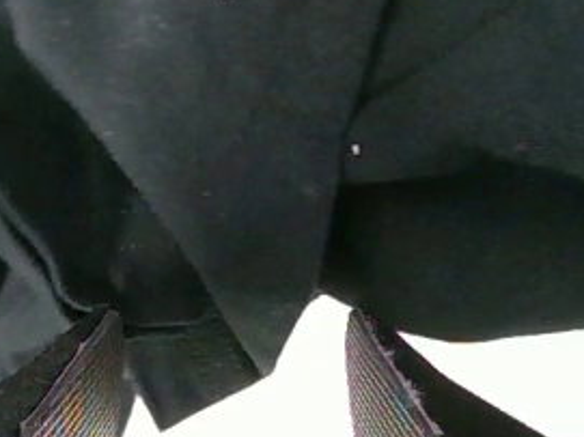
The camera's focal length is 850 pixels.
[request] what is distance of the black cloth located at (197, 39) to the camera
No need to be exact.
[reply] The black cloth located at (197, 39) sits about 12 centimetres away.
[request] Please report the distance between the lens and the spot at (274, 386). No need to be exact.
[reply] It's about 19 centimetres away.
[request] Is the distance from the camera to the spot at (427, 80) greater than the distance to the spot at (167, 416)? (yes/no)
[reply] no
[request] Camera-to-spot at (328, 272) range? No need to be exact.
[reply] I'd say 15 centimetres.
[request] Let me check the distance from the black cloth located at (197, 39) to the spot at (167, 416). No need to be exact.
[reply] It comes to 8 centimetres.
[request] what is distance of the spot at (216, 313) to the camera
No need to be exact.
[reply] I'd estimate 15 centimetres.
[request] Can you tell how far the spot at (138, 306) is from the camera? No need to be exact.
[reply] About 15 centimetres from the camera.
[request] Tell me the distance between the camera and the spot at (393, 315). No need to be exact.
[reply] Looks like 15 centimetres.
